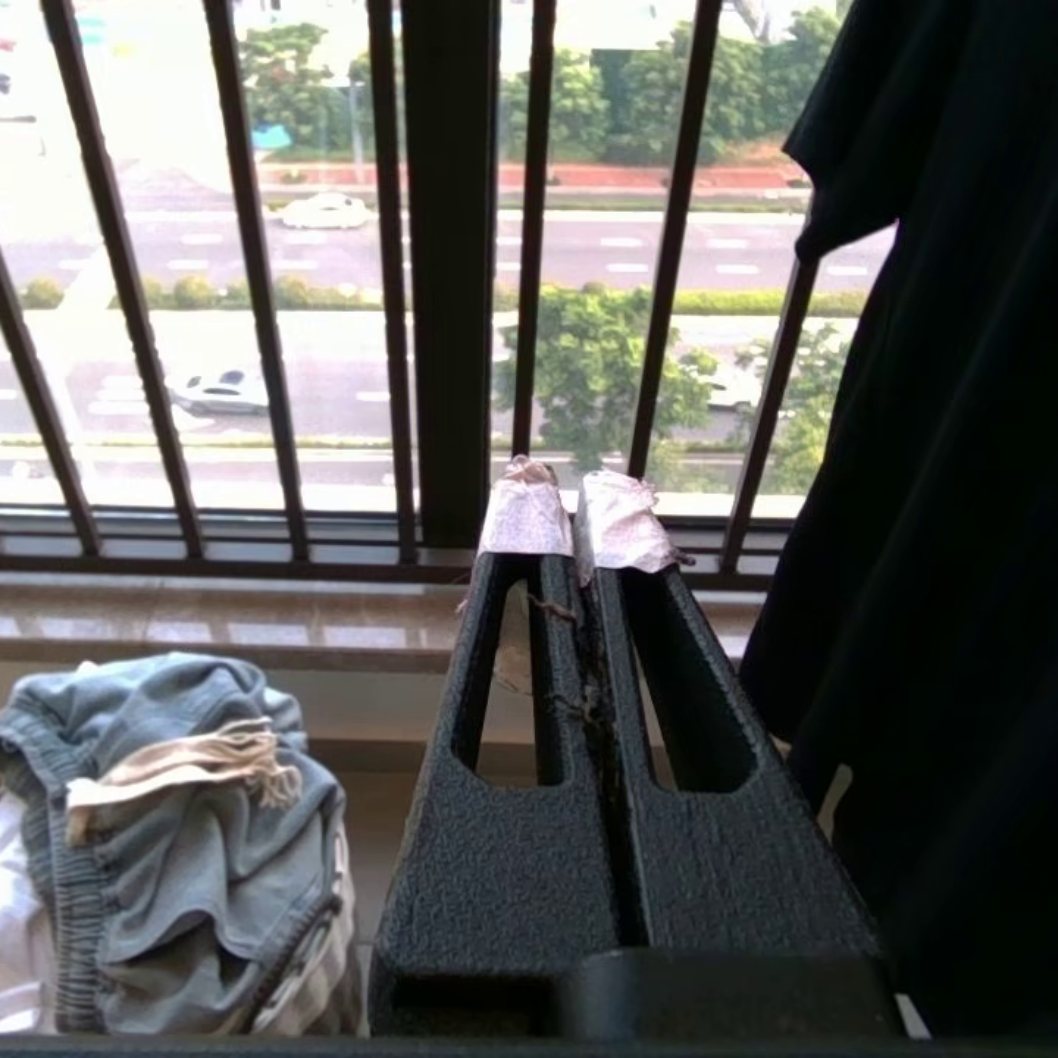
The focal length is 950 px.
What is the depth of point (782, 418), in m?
1.15
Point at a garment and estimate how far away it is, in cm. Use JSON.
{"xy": [185, 879], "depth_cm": 73.3}
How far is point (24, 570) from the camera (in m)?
1.33
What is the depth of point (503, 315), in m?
1.08
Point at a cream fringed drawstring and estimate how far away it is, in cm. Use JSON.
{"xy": [225, 754], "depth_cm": 77.4}
